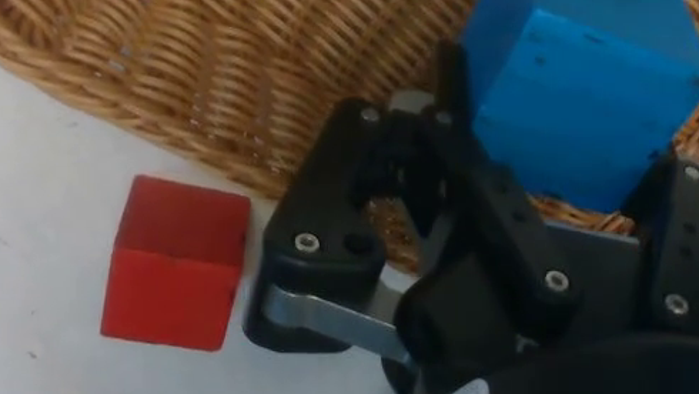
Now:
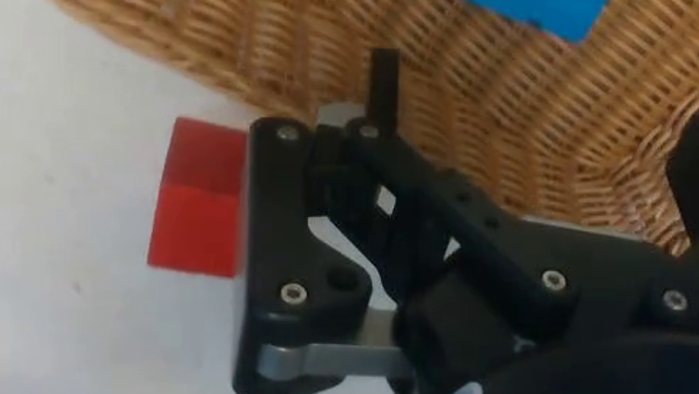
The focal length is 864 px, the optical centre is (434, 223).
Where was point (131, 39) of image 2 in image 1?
[76, 96]
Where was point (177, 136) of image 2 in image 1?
[134, 196]
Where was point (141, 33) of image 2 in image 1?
[86, 91]
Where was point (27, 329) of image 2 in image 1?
out of view
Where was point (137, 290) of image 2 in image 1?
[95, 359]
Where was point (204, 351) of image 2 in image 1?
out of view
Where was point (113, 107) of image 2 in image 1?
[67, 167]
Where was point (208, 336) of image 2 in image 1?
out of view
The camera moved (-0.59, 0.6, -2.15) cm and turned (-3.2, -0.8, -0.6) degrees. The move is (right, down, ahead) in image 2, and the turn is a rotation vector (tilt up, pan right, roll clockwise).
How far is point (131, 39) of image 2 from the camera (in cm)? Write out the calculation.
Same point in image 1: (76, 96)
Lens distortion: small
Without the rotation = (76, 96) rotated by (3.2, 0.8, 0.6) degrees = (88, 43)
Shift in x = 88 − 131 = -43 px
Pixels from centre = 88 − 434 = -346 px
Depth = (focal length × move right − pixels from centre × move ahead) / shift = (864 × (-0.59) − (-346) × (-2.15)) / (-43) = (-509.76 − 743.9) / (-43) = -1253.66 / (-43) = 29.2 cm
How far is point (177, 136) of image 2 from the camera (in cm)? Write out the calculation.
Same point in image 1: (134, 196)
Lens distortion: small
Without the rotation = (134, 196) rotated by (3.2, 0.8, 0.6) degrees = (147, 145)
Shift in x = 147 − 177 = -30 px
Pixels from centre = 147 − 434 = -287 px
Depth = (focal length × move right − pixels from centre × move ahead) / shift = (864 × (-0.59) − (-287) × (-2.15)) / (-30) = (-509.76 − 617.05) / (-30) = -1126.81 / (-30) = 37.6 cm
